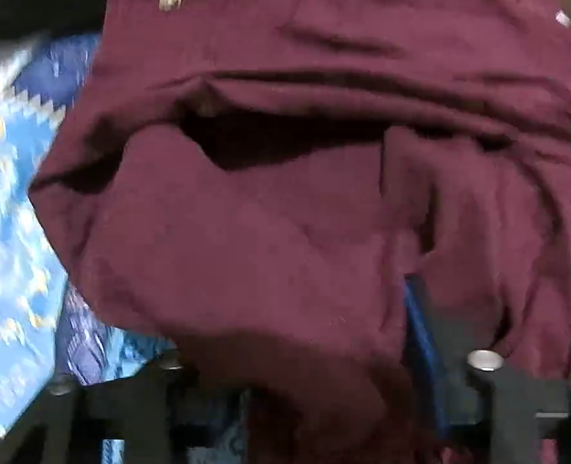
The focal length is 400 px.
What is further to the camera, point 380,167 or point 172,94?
point 380,167

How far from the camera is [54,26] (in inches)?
8.92

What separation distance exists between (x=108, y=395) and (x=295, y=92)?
110 millimetres

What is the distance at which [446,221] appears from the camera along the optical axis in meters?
0.12

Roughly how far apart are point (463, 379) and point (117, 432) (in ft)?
0.23

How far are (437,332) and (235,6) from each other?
0.455ft

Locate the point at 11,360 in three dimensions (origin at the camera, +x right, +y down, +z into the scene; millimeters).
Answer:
(-140, 69, 157)

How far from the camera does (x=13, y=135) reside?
0.20m

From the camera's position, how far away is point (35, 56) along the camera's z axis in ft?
0.72

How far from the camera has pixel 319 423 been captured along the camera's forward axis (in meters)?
0.09

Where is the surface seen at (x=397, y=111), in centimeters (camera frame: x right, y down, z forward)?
(4.3, -4.6, 14.2)

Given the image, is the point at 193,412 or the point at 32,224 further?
the point at 32,224

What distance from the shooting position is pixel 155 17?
130 millimetres

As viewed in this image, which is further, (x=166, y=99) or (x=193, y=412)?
(x=166, y=99)

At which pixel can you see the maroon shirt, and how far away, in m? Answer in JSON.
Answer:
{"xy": [329, 131], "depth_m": 0.147}

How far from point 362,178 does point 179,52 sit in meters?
0.08

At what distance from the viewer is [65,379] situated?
0.07 metres

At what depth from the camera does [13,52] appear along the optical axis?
218mm
